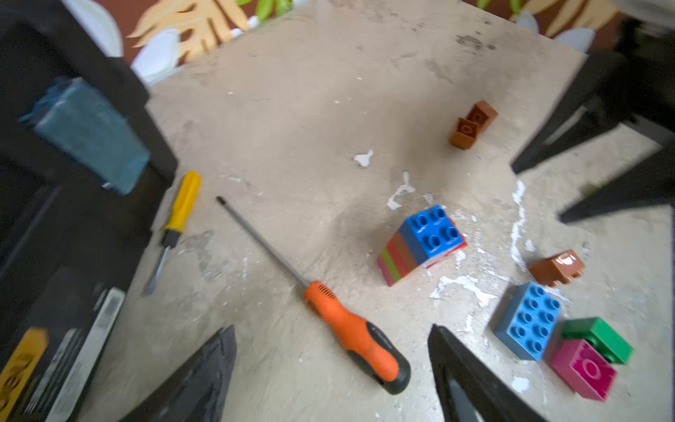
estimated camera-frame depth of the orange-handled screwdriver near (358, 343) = 19.5 cm
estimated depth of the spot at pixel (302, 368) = 21.0 cm
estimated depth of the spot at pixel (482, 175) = 32.8 cm
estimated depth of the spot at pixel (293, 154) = 31.9 cm
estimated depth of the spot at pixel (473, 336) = 23.3 cm
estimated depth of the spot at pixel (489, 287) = 25.6 cm
